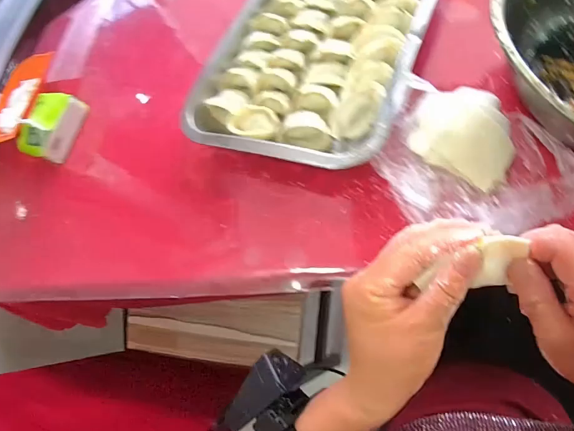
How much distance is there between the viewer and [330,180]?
13.17 inches

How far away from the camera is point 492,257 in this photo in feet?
0.572

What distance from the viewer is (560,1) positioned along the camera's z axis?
286mm

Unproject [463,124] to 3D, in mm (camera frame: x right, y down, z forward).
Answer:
(138, -77, 280)

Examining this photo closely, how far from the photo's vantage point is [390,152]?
31.0cm

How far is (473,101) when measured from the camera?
291mm

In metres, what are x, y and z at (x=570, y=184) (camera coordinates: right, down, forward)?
(0.229, -0.033, 0.252)

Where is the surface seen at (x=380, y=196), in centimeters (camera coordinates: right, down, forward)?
(7.9, -1.7, 31.9)

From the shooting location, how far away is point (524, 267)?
0.167 metres

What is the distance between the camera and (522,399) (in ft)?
0.914

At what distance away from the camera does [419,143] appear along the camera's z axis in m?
0.307

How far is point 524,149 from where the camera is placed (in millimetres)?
284
